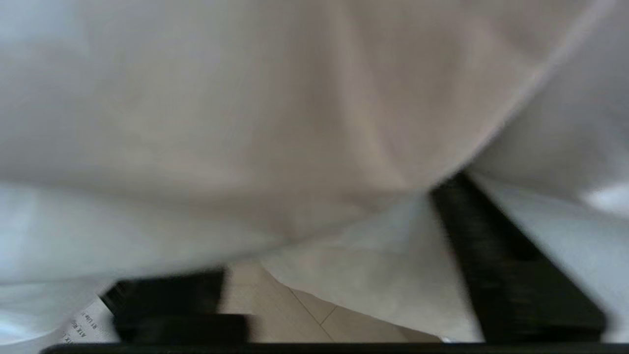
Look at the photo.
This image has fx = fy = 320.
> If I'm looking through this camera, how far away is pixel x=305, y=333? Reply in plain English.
About 577 mm from the camera.
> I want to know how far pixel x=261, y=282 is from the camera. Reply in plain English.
About 577 mm from the camera.
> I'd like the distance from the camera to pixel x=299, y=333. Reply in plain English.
That's 574 mm.
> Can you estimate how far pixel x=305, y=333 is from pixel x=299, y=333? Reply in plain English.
Looks like 11 mm.
